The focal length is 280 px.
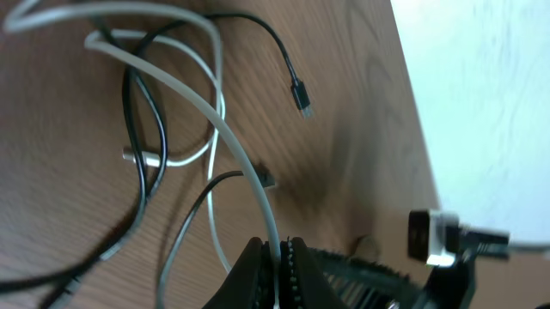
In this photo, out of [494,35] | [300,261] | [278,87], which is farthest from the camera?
[494,35]

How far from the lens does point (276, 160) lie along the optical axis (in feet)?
0.975

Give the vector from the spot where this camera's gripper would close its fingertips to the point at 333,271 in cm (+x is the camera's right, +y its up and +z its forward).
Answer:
(4.0, -4.7, 9.8)

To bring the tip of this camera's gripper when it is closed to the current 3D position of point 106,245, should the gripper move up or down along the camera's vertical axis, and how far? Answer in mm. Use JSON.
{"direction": "down", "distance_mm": 28}

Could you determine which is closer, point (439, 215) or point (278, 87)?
point (439, 215)

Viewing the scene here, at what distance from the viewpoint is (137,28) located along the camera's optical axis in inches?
7.11

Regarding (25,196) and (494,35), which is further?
(494,35)

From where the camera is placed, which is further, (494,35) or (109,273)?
(494,35)

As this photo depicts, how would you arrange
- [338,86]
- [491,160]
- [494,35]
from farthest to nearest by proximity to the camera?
1. [491,160]
2. [494,35]
3. [338,86]

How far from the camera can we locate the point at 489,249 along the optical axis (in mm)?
213

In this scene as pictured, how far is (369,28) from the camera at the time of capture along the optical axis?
388 millimetres

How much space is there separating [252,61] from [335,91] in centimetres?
14.1

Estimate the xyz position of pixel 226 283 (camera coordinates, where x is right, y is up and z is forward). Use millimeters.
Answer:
(-12, -29, 64)

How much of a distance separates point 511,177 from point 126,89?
0.742 m

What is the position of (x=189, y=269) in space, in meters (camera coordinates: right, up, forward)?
(-0.076, -0.099, 0.242)

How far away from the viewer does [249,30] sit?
9.64 inches

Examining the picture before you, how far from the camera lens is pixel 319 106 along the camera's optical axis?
1.100 ft

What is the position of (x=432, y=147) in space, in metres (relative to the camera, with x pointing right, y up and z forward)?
(0.363, 0.019, 0.649)

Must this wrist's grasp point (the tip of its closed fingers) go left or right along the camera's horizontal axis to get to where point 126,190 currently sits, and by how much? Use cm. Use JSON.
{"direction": "left", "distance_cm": 10.4}

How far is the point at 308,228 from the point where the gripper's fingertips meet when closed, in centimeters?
27.9

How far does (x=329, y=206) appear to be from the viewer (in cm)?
39.3

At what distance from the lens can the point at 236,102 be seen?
248 millimetres

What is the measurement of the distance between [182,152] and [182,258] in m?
0.092

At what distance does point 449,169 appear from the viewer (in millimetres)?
688

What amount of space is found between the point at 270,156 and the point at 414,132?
0.430 meters

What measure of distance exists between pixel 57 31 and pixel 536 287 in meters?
1.113
